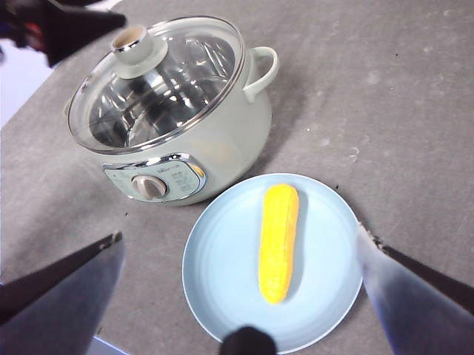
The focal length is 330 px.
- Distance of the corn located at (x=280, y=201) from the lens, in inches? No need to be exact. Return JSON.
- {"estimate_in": 15}
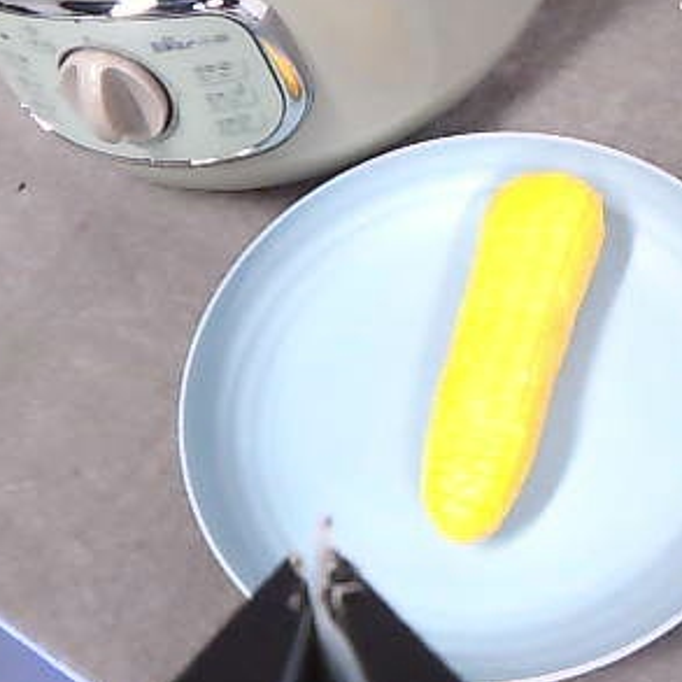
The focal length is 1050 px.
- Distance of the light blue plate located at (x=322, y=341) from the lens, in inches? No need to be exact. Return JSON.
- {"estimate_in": 15}
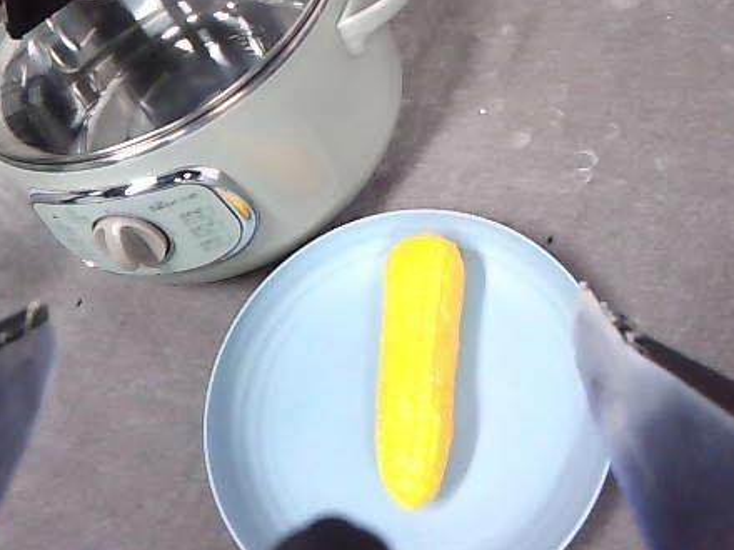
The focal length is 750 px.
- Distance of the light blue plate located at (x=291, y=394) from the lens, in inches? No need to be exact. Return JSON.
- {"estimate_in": 16}
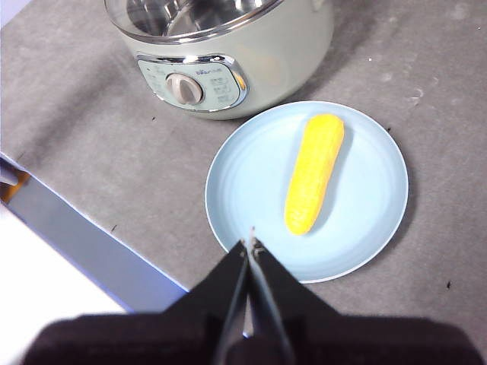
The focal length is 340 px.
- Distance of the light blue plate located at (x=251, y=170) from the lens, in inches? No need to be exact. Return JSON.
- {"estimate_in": 15}
